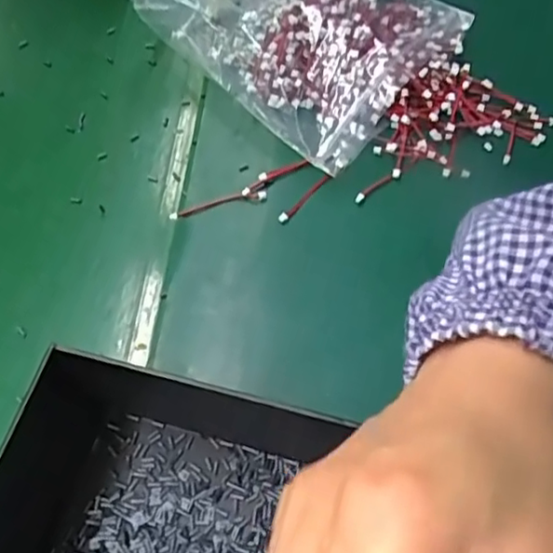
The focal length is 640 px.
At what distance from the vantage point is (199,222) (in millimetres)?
367

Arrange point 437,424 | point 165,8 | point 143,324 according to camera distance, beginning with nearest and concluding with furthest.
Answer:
point 437,424 → point 143,324 → point 165,8

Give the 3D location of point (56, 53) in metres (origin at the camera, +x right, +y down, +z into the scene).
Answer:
(-0.157, -0.159, 0.451)

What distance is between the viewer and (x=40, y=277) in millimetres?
367

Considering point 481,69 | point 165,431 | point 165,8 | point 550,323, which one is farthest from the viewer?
point 481,69

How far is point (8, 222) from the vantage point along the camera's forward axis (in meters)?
0.384

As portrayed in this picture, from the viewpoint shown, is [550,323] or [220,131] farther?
[220,131]

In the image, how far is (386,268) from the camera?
0.366m

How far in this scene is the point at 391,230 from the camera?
0.371 m

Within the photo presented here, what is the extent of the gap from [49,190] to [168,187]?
0.073m

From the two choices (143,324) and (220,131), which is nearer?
(143,324)

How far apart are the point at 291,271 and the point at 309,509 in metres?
0.215

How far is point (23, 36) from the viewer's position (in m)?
0.455

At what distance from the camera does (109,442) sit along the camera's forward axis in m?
0.309

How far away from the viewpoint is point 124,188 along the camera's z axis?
0.391 metres

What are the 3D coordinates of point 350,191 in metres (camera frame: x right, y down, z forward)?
(0.043, -0.050, 0.373)

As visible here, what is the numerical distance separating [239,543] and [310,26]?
28.8 cm

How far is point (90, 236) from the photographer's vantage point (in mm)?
375

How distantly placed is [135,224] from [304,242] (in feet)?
0.327

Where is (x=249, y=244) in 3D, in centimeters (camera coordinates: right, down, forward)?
(-1.6, -1.8, 36.3)

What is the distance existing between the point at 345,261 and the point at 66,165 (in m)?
0.186

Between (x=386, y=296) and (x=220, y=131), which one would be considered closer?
(x=386, y=296)
